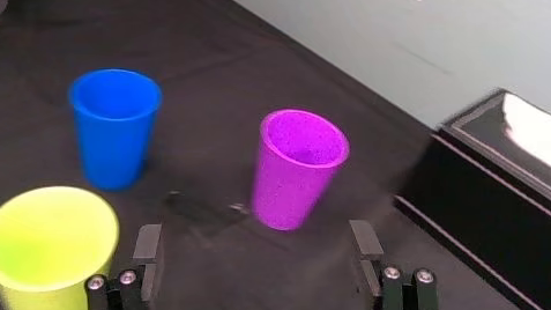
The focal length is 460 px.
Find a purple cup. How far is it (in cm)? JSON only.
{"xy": [297, 167], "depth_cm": 31.4}
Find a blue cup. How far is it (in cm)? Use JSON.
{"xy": [114, 126], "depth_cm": 31.6}
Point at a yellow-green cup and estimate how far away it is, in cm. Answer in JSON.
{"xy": [50, 265], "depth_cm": 27.4}
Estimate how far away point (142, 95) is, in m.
0.365
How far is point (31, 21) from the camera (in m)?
0.558
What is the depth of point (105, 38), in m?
0.558
